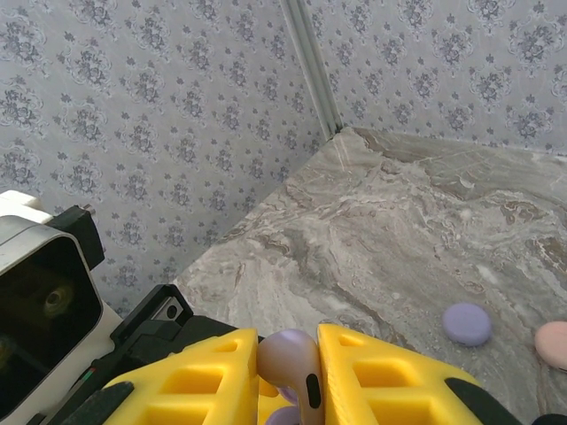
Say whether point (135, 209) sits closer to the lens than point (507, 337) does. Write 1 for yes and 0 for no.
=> 0
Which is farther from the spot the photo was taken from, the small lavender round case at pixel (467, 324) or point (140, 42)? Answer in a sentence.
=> It's point (140, 42).
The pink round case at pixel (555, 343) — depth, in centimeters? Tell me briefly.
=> Approximately 33.4cm.
